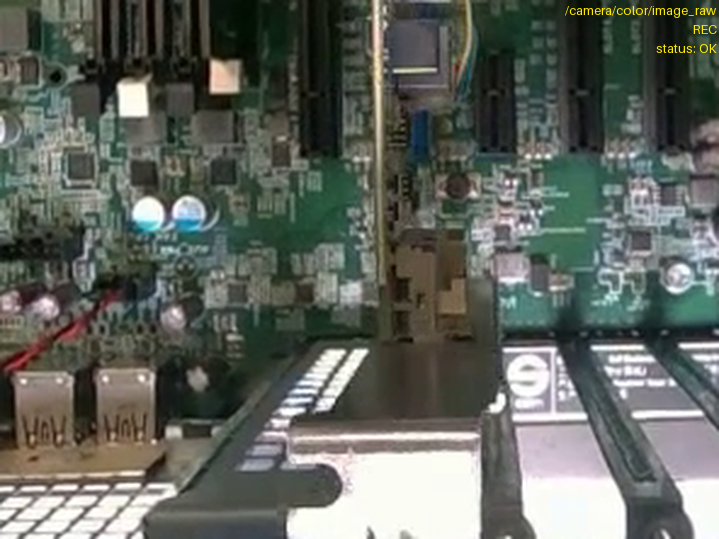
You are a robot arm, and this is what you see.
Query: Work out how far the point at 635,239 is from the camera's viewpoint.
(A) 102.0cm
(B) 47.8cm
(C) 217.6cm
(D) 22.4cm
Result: D
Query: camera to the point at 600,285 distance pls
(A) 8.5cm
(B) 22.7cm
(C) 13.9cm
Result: B
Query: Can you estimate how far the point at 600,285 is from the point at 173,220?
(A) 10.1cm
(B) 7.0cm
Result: A
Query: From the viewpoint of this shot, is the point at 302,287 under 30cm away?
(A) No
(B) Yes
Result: B
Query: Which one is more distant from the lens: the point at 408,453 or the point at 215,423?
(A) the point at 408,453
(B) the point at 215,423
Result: B
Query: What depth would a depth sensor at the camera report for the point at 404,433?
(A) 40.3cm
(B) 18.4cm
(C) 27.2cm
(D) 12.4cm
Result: D
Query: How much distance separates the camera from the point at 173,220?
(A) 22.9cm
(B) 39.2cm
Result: A
